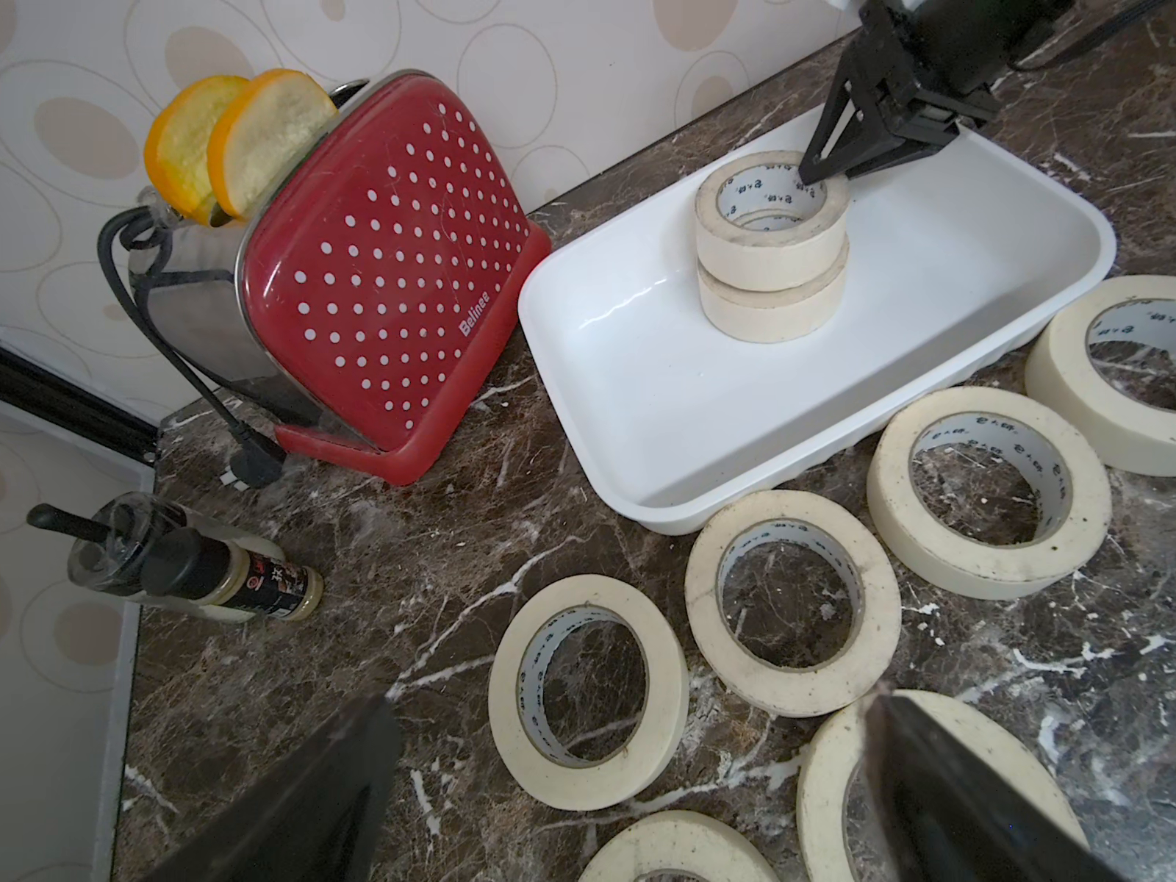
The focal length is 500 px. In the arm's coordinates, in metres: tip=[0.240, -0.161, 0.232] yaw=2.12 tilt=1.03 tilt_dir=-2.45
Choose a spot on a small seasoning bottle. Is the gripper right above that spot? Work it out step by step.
Small seasoning bottle: pixel (235, 586)
Going straight down, the gripper lands at: (720, 745)
Offset right in the image ≈ -0.309 m
Offset up in the image ≈ 0.086 m
Image right, in the arm's axes = (cos(yaw), sin(yaw)) = (cos(2.12), sin(2.12)) = (-0.522, 0.853)
Image up, in the arm's axes = (-sin(yaw), cos(yaw)) = (-0.853, -0.522)
Move = offset right × image right + offset up × image up = -0.309 × (-0.522, 0.853) + 0.086 × (-0.853, -0.522) = (0.088, -0.308) m
New position = tip + move = (0.240, -0.161) + (0.088, -0.308) = (0.328, -0.469) m
Length of the move = √(0.088² + (-0.308)²) = 0.320 m
Lined up (within 0.02 m)? 0.320 ≥ 0.02, so no
